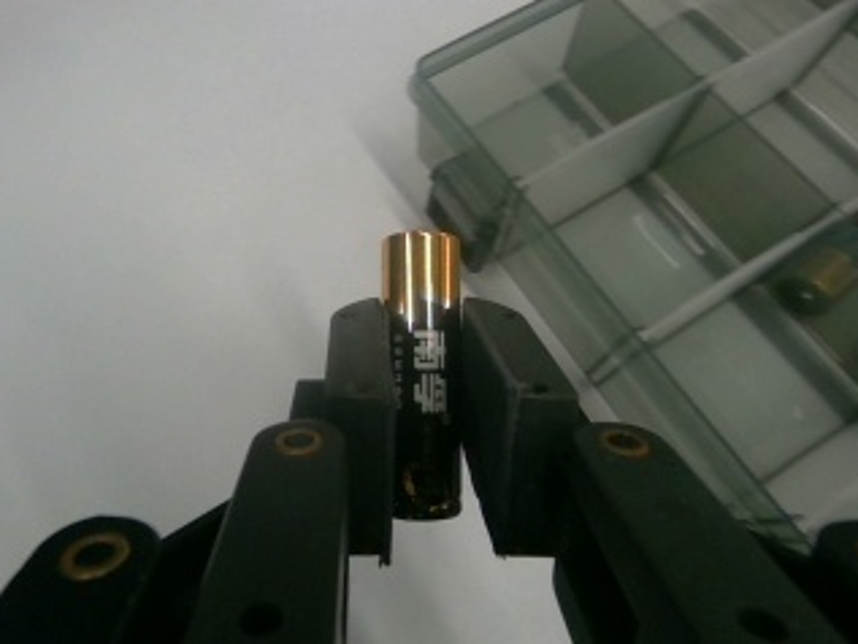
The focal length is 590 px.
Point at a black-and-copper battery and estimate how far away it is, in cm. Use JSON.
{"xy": [420, 253], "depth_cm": 9.1}
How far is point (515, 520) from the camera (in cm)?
7.3
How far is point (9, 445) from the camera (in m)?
0.177
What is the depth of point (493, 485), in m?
0.077
